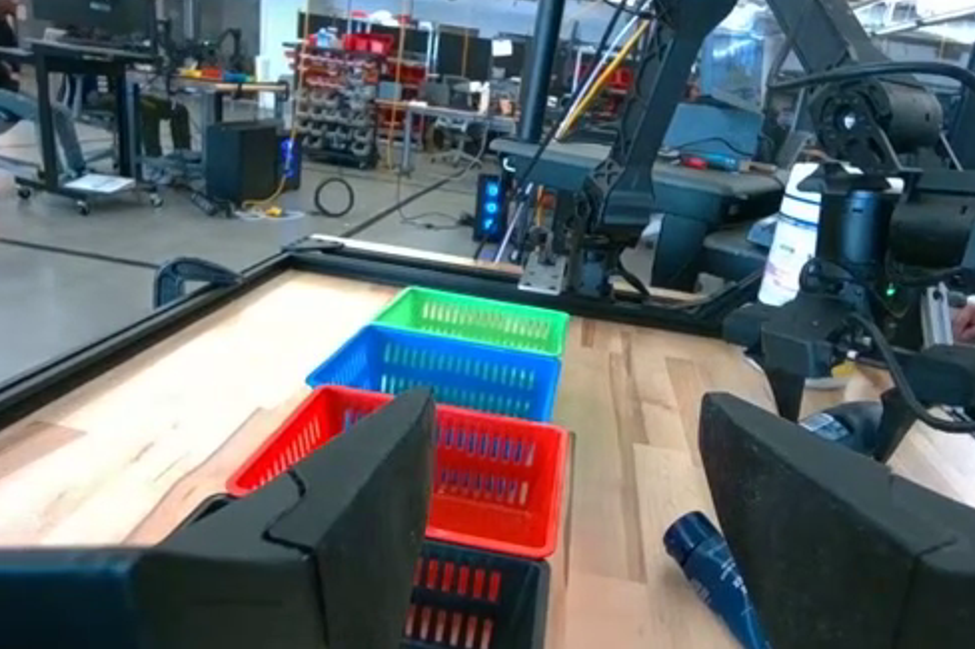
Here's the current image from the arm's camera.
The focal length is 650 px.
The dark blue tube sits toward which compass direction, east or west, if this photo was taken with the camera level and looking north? east
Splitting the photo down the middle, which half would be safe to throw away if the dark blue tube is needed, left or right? left
